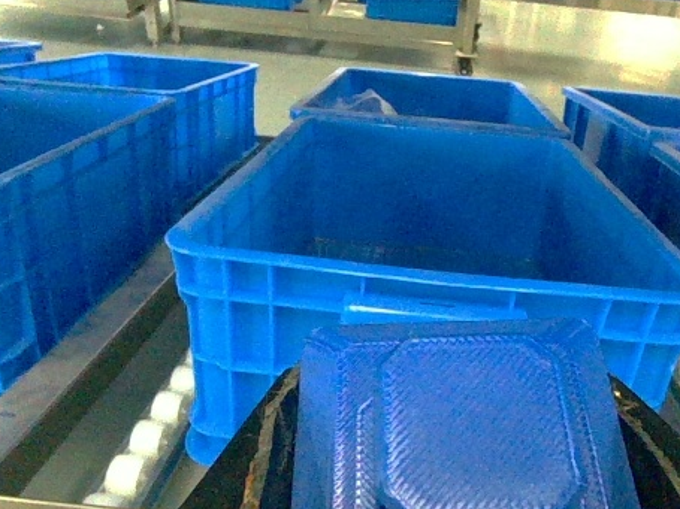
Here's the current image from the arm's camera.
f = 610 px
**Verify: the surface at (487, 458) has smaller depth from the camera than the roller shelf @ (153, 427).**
yes

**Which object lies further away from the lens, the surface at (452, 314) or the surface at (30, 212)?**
the surface at (30, 212)

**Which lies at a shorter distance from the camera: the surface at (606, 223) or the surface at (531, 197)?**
the surface at (606, 223)

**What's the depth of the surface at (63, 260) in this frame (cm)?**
53.8 cm

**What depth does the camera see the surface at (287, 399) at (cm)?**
7.8 cm

